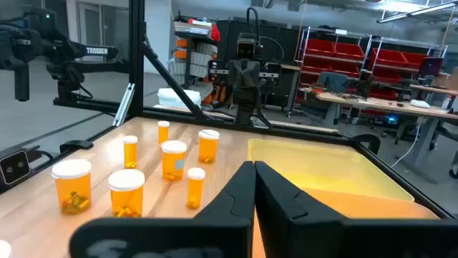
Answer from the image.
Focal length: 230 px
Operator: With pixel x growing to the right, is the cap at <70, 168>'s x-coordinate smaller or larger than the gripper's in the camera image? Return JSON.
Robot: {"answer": "smaller"}
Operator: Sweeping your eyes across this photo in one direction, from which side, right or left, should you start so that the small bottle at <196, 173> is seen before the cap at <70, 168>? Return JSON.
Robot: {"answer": "right"}
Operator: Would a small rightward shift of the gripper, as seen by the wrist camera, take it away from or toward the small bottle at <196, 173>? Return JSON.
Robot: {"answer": "away from"}
